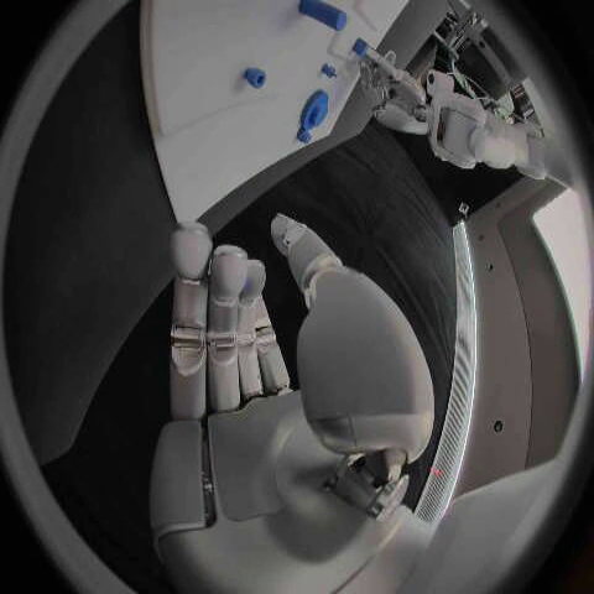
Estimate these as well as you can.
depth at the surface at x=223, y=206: 232 millimetres
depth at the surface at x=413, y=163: 1922 millimetres
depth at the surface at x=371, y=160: 1316 millimetres
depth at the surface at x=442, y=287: 1324 millimetres
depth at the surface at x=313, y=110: 196 millimetres
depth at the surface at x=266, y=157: 222 millimetres
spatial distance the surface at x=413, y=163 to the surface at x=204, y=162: 3126 millimetres
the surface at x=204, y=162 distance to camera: 137 millimetres
